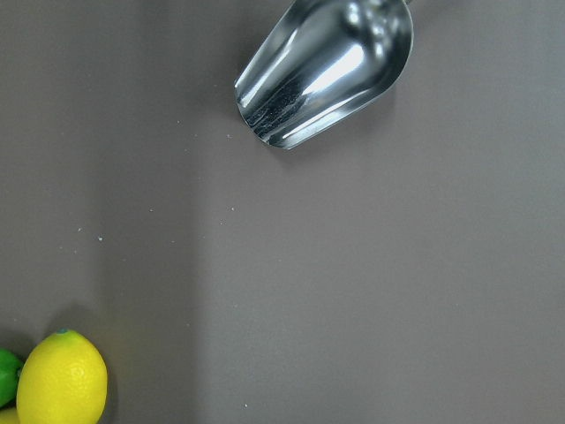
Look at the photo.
- camera to the yellow lemon at (62,380) distance pls
No need to be exact. Tell me briefly.
- It's 32 cm away.
- Tell me if the spot at (116,302) is beyond 70 cm from the camera.
- no
- Give me the depth of the spot at (462,112). No need to be exact. Tell me briefly.
- That's 36 cm.
- Taking depth into account, what's the distance between the spot at (60,342) and the yellow lemon at (62,380)? No need to be exact. Tell me briefly.
- Straight line: 3 cm.
- Work out how far the spot at (116,302) is from the spot at (395,124). No need to be exact. Tell me briefly.
- I get 29 cm.
